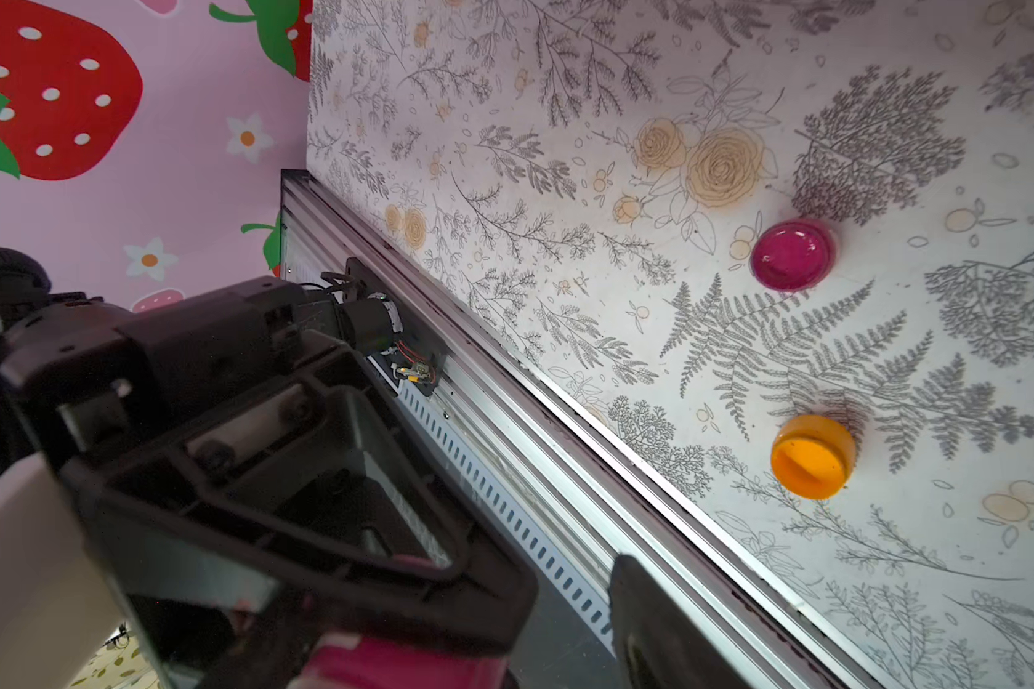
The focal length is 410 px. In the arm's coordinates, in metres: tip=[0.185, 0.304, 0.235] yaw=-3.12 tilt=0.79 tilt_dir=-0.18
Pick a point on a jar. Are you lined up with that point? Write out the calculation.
Jar: at (414, 681)
Spot straight below the gripper: (737, 350)
Error right in the picture ≈ 0.011 m (measured parallel to the ground, though from here the point appears left of the landing spot)
Error up in the picture ≈ 0.007 m (measured parallel to the ground, though from here the point appears below the landing spot)
Picture right, in the arm's axes = (cos(yaw), sin(yaw)) = (cos(-3.12), sin(-3.12)) = (-1.000, -0.022)
Picture up, in the arm's axes = (-sin(yaw), cos(yaw)) = (0.022, -1.000)
Move = error right · picture right + error up · picture up = 0.011 · (-1.000, -0.022) + 0.007 · (0.022, -1.000) = (-0.011, -0.007) m
New position = tip + move = (0.185, 0.304) + (-0.011, -0.007) = (0.174, 0.297) m
Length of the move = √((-0.011)² + (-0.007)²) = 0.013 m
Lined up (within 0.02 m)? 0.013 < 0.02, so yes
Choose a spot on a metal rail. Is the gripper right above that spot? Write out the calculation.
Metal rail: at (555, 435)
Spot straight below the gripper: (737, 350)
Error right in the picture ≈ -0.125 m
Error up in the picture ≈ -0.106 m
Picture right, in the arm's axes = (cos(yaw), sin(yaw)) = (cos(-3.12), sin(-3.12)) = (-1.000, -0.022)
Picture up, in the arm's axes = (-sin(yaw), cos(yaw)) = (0.022, -1.000)
Move = error right · picture right + error up · picture up = -0.125 · (-1.000, -0.022) + (-0.106) · (0.022, -1.000) = (0.123, 0.109) m
New position = tip + move = (0.185, 0.304) + (0.123, 0.109) = (0.308, 0.413) m
Length of the move = √(0.123² + 0.109²) = 0.164 m
Lined up (within 0.02 m)? 0.164 ≥ 0.02, so no
